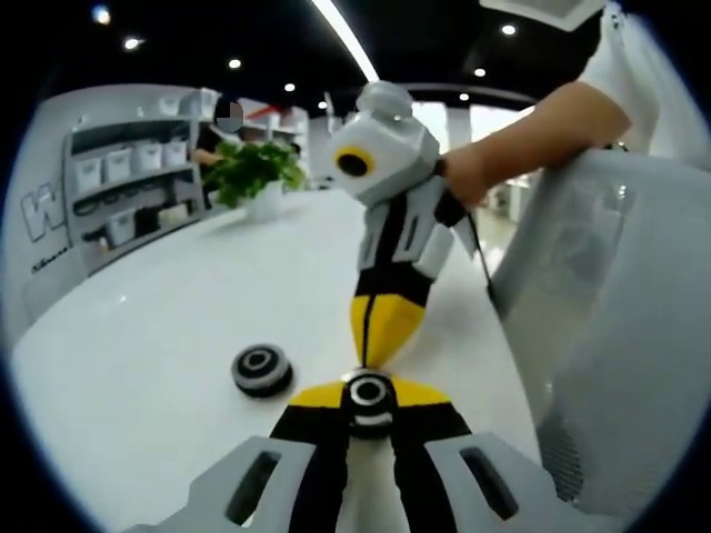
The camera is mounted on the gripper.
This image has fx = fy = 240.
Operator: When you look at this photo, can you tell me which of the two, pixel x=354, y=333 or pixel x=446, y=121, is positioned farther away from the camera that took it?
Robot: pixel x=446, y=121
Operator: Estimate the camera's range to pixel x=224, y=301. [centimeters] Roughly is fine. Leave out the unit.
Robot: 25
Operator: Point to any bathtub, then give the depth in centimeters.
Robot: not in this picture
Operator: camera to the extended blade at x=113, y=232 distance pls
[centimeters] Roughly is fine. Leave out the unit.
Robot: not found
Operator: Between pixel x=184, y=197 and the small metal wheel at x=369, y=396, what's closest to the camera?
Robot: small metal wheel at x=369, y=396
